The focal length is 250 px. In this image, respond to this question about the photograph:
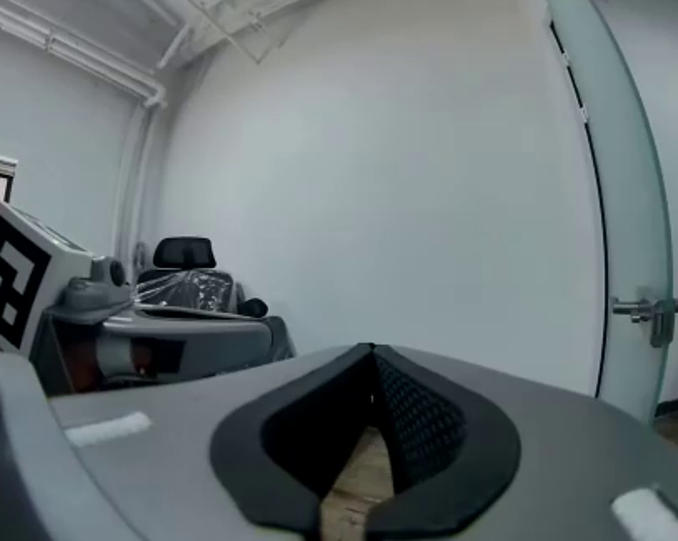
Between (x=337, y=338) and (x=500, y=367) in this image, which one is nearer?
(x=500, y=367)

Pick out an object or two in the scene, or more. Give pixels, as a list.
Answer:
- door [623,190]

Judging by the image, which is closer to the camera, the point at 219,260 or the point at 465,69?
the point at 465,69

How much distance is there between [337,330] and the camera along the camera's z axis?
1.48 metres

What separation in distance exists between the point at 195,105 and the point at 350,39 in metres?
1.74

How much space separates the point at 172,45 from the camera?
1.59 metres

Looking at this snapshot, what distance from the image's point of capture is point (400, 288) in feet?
4.23

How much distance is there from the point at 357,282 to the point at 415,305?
345mm

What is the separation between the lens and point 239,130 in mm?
1822

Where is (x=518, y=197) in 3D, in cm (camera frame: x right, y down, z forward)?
(84.9, -32.7, 96.9)

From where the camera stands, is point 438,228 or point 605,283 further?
point 438,228

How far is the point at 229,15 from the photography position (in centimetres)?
151.5

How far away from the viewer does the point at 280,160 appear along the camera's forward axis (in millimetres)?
1625

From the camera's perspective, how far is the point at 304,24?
1.53 meters

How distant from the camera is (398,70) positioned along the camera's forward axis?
1214 millimetres

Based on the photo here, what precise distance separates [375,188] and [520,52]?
1208 millimetres

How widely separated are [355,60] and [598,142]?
1533 millimetres

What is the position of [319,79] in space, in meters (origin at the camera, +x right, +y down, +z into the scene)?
(-0.183, -1.339, 1.474)
